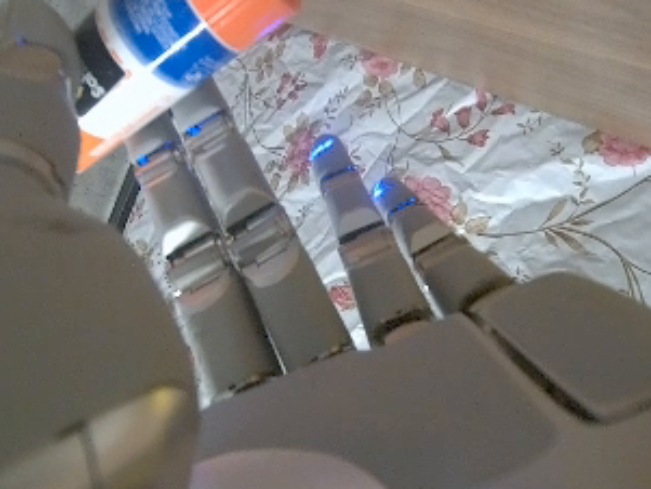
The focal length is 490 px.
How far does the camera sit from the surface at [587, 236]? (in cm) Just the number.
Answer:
46.5
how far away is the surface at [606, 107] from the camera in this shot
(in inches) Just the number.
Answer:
15.9
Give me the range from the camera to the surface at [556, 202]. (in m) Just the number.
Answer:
0.486
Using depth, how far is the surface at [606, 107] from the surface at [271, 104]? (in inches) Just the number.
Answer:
17.2
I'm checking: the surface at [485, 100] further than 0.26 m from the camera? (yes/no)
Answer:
yes
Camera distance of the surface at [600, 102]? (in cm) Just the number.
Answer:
40.0
